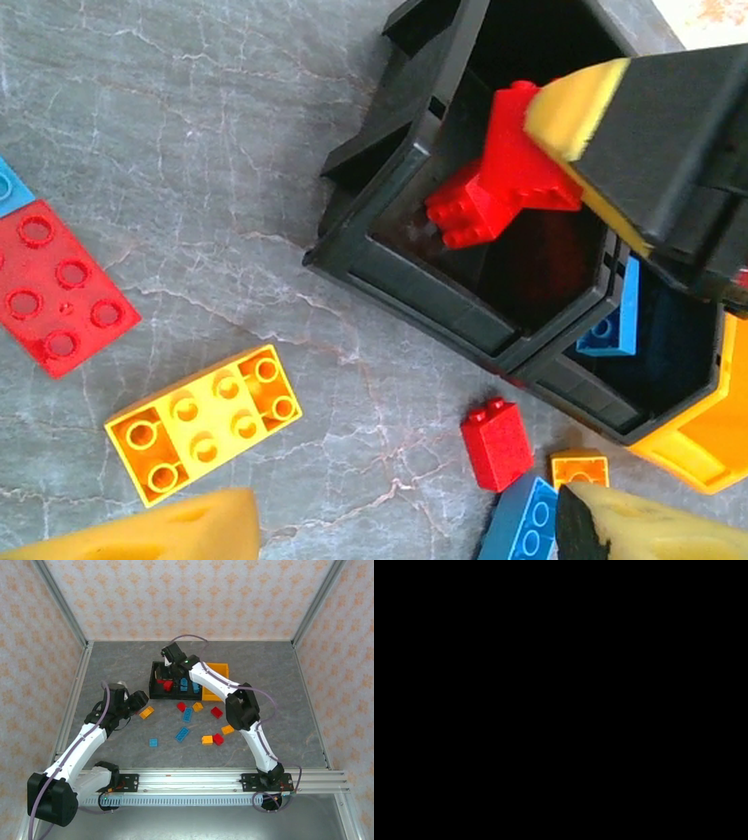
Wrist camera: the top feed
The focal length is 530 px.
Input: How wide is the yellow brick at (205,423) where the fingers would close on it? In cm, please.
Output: 3.3
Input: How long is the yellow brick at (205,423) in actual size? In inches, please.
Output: 2.5
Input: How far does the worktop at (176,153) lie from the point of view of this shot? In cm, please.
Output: 20.9
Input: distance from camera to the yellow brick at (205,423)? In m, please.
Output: 0.187
